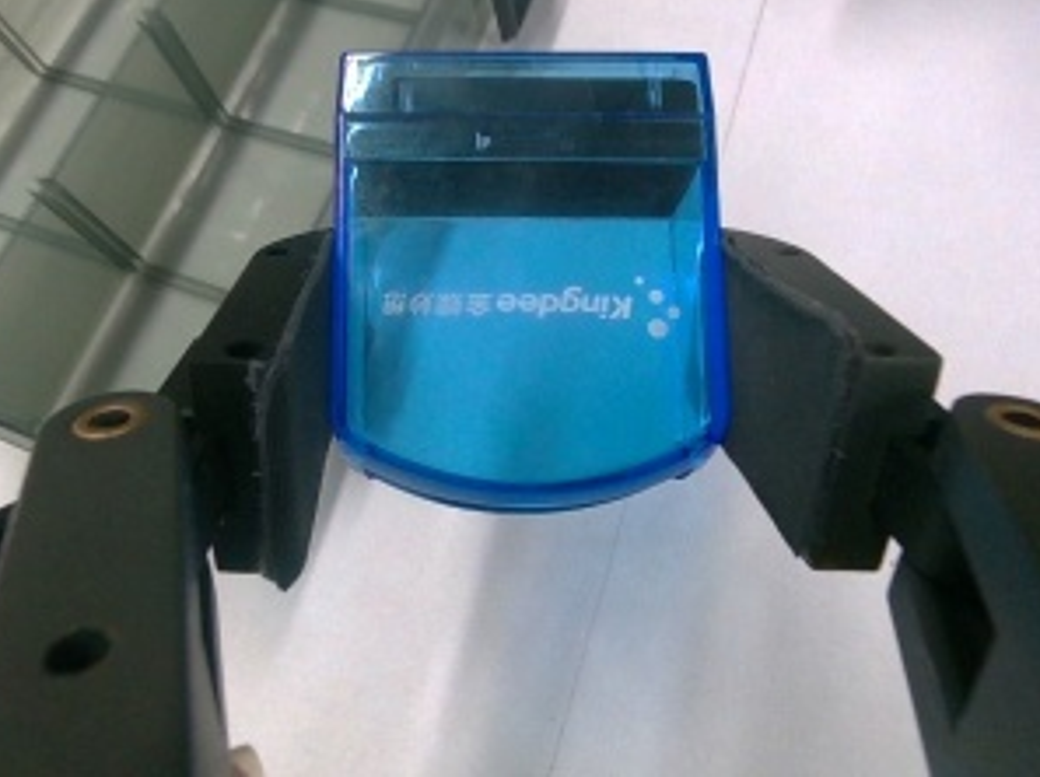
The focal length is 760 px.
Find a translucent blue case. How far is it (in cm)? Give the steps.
Pixel: (530, 383)
Edges: (530, 54), (530, 509)
Size in the image = 509 - 54 = 455 px
True size ≈ 6.2 cm
Depth = focal length · true size / size in the image = 760 · 6.2 / 455 = 10.4 cm
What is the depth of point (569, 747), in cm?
15.4
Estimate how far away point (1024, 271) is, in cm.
17.8
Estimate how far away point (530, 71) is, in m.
0.10
